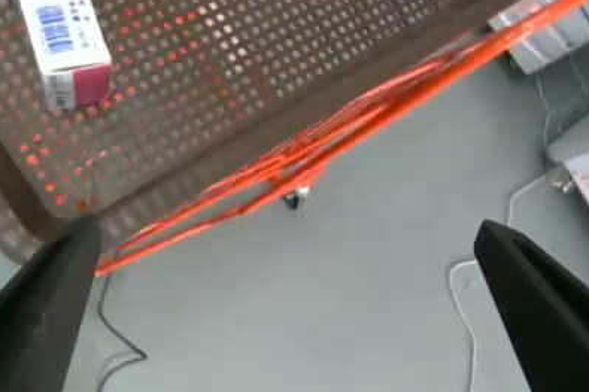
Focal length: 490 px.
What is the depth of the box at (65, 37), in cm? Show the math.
Actual size ≈ 4.2 cm
Edge pixels: (32, 47), (101, 28)
Apparent size = √((101 − 32)² + (47 − 28)²) = 72 px
Distance = focal length × actual size / apparent size = 490 × 4.2 / 72 = 28.6 cm
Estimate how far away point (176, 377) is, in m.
1.089
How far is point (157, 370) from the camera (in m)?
1.076
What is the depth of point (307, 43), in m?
0.418
